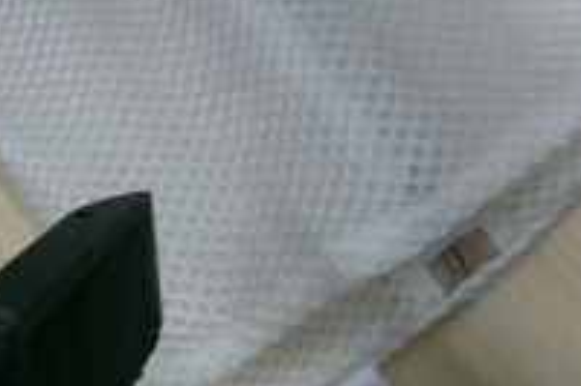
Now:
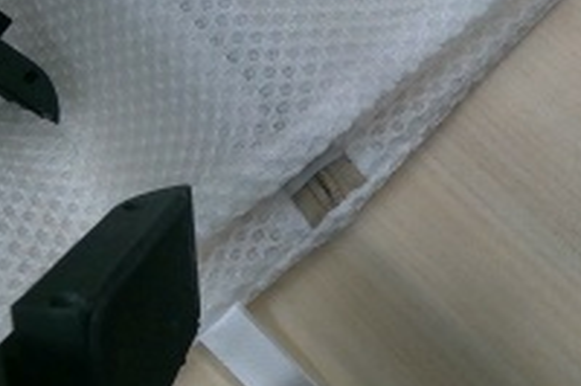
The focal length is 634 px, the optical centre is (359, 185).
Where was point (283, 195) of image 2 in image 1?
[420, 262]
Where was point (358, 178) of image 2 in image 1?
[492, 251]
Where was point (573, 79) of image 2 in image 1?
out of view
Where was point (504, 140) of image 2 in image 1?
out of view
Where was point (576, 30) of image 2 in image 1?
out of view
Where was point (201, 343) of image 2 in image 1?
out of view
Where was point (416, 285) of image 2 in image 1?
[542, 360]
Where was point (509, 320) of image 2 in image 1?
out of view
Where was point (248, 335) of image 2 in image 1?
out of view
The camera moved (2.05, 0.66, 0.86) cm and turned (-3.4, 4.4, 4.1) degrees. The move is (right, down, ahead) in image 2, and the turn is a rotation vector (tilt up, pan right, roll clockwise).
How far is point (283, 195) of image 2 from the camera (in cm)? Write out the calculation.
Match in image 1: (420, 262)
Lens distortion: small
Without the rotation = (420, 262) rotated by (3.4, -4.4, -4.1) degrees = (375, 221)
Disparity in x = 375 − 283 = 92 px
Pixels from centre = 375 − 359 = 16 px
Depth = (focal length × move right − pixels from centre × move ahead) ÷ disparity = (634 × 2.05 − 16 × 0.86) ÷ 92 = (1299.7 − 13.76) ÷ 92 = 1285.94 ÷ 92 = 14.0 cm
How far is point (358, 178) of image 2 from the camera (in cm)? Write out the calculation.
Match in image 1: (492, 251)
Lens distortion: small
Without the rotation = (492, 251) rotated by (3.4, -4.4, -4.1) degrees = (444, 205)
Disparity in x = 444 − 358 = 86 px
Pixels from centre = 444 − 359 = 85 px
Depth = (focal length × move right − pixels from centre × move ahead) ÷ disparity = (634 × 2.05 − 85 × 0.86) ÷ 86 = (1299.7 − 73.1) ÷ 86 = 1226.6 ÷ 86 = 14.3 cm
